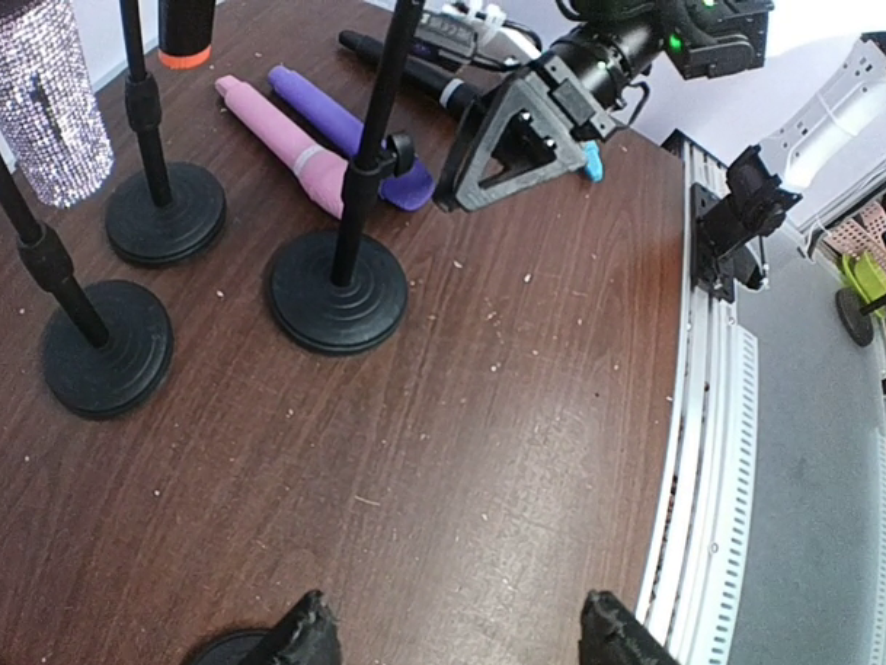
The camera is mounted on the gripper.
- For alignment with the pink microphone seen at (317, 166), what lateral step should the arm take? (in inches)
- left by 4.8 inches
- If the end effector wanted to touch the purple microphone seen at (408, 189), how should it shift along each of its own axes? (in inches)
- left by 1.8 inches, up by 2.2 inches, forward by 14.8 inches
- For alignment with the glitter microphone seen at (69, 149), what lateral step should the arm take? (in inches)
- left by 5.4 inches
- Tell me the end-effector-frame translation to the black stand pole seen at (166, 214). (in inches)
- left by 9.4 inches, up by 2.3 inches, forward by 11.6 inches
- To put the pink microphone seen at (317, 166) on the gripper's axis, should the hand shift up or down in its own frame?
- up
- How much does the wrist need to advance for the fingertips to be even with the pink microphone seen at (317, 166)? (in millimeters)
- 352 millimeters
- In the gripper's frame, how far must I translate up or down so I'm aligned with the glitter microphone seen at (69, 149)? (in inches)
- up by 4.1 inches
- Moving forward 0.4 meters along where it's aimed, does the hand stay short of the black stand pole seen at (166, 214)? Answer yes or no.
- no
